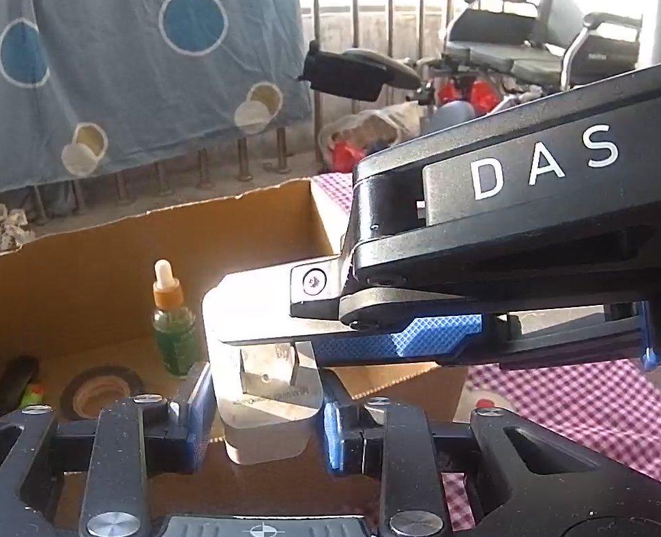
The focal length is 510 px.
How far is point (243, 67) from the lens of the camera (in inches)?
58.68

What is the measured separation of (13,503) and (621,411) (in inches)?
15.24

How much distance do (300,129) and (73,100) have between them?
78.4 cm

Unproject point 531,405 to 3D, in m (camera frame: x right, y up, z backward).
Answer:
(0.148, -0.099, -0.344)

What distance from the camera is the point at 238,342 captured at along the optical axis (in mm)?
119

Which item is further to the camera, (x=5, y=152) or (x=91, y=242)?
(x=5, y=152)

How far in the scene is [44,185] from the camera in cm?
142.8

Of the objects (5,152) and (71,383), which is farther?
(5,152)

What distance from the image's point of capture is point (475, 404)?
345 mm

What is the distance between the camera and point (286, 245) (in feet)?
1.339

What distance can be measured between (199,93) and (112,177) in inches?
15.54

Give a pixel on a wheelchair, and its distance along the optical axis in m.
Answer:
(531, 39), 1.512 m

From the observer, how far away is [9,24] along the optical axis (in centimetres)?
110.3

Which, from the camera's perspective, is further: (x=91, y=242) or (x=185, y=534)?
(x=91, y=242)

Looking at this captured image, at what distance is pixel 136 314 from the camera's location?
383 mm

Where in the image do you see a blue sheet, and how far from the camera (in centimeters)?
(46,60), 121.0 centimeters

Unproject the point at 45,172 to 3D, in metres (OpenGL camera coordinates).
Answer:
(-0.867, 0.296, -1.376)

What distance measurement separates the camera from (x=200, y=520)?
0.207 ft

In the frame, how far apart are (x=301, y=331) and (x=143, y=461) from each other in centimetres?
4.5
